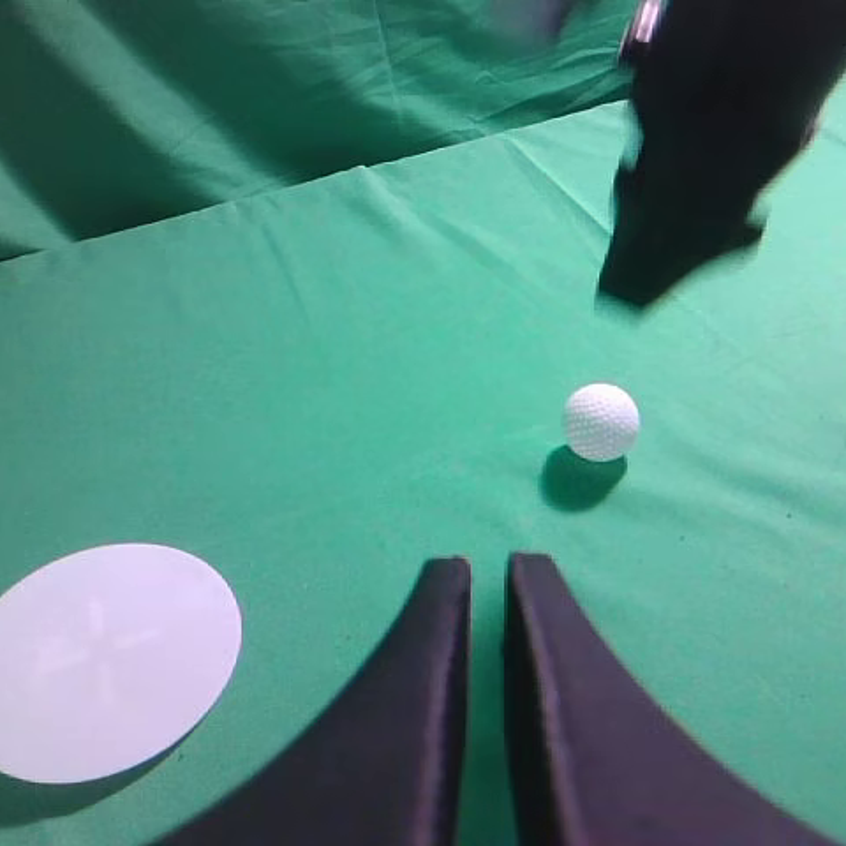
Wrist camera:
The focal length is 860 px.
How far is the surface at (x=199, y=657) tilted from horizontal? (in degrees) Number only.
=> 5
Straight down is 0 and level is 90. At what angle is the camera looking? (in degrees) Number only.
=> 48
